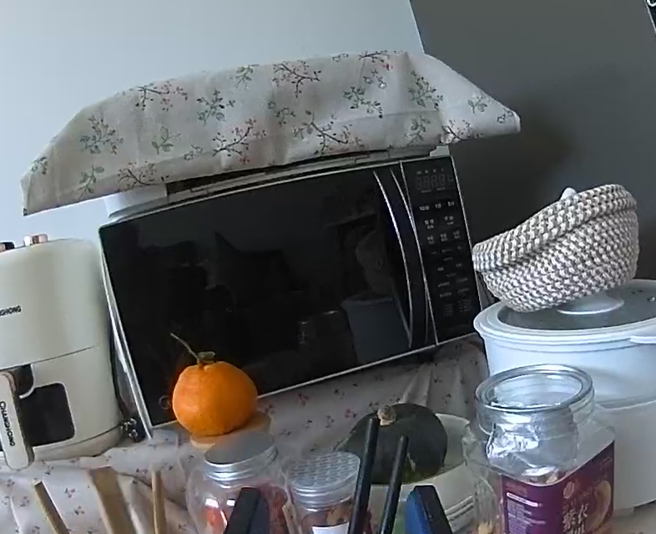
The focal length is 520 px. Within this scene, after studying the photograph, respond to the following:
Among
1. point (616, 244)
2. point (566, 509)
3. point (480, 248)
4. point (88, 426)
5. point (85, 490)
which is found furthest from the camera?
point (88, 426)

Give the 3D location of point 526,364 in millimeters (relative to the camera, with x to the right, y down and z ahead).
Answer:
(164, 77, 398)

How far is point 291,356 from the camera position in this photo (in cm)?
60.4

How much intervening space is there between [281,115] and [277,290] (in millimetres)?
204

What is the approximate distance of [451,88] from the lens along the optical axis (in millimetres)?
616

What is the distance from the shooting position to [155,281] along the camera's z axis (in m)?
0.554

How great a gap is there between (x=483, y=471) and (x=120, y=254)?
0.431 m

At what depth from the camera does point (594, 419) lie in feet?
1.042

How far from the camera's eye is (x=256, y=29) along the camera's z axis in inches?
36.02

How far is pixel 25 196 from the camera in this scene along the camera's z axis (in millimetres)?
459

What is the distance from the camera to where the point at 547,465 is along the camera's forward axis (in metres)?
0.294

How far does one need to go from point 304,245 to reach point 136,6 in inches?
25.54

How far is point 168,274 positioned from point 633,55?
0.613 metres

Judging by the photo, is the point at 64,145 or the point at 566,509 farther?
the point at 64,145

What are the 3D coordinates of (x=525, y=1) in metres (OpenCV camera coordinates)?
(0.287, -0.418, 0.668)

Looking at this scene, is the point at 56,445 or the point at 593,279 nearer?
the point at 593,279

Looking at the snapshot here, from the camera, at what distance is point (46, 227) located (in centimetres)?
81.8

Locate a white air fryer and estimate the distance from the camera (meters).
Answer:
(27, 352), 0.559 meters
